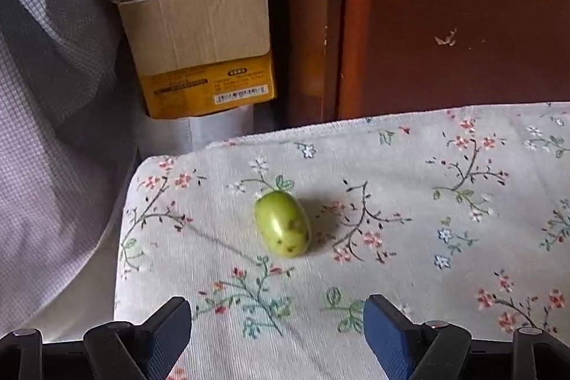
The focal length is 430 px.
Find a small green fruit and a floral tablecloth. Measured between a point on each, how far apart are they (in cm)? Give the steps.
Small green fruit: at (282, 223), depth ≈ 21.2 cm
Floral tablecloth: at (451, 207), depth ≈ 23.9 cm
Difference across the image ≈ 10.0 cm
Depth difference = 23.9 - 21.2 = 2.7 cm
Total distance = √(difference across the image² + depth difference²) = √(10.0² + 2.7²) = 10.4 cm
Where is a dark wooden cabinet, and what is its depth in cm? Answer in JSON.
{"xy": [508, 23], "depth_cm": 22.7}
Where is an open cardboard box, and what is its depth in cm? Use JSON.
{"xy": [198, 23], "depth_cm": 33.1}
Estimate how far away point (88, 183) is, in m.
0.362
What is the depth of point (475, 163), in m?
0.259
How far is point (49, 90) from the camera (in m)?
0.299
